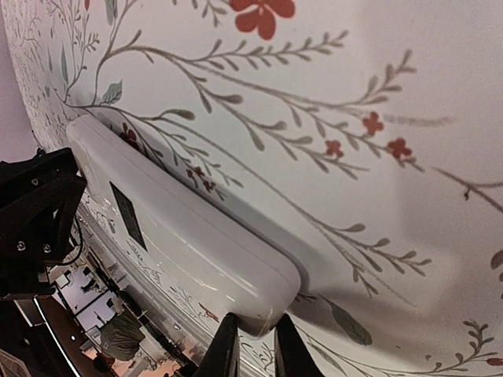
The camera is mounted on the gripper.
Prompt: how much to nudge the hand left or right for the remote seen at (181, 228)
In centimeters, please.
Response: Left by 2.3 centimeters.

